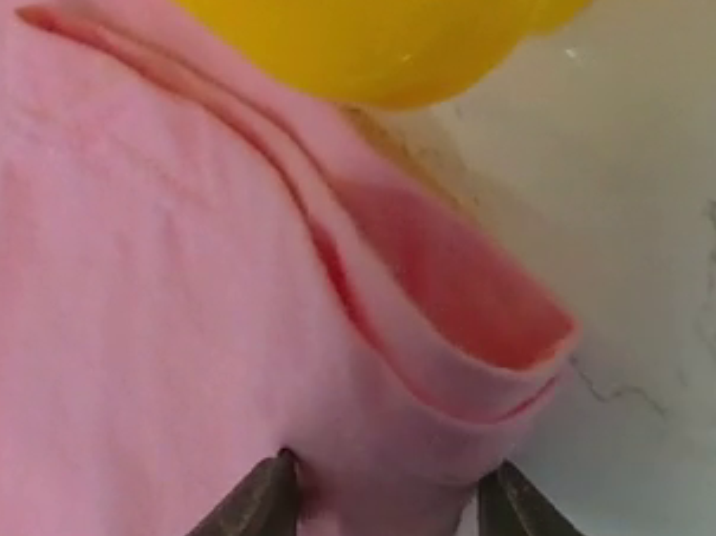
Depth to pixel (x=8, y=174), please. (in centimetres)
Approximately 20.4 centimetres.
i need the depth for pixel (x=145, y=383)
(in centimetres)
Maybe 18.5 centimetres.
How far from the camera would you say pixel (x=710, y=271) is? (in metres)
The camera is 0.134 metres from pixel (x=710, y=271).
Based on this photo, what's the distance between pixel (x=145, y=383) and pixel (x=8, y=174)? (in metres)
About 0.057 metres apart.
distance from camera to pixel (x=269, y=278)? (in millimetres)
Depth: 162 millimetres.
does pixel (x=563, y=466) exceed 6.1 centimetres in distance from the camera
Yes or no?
yes
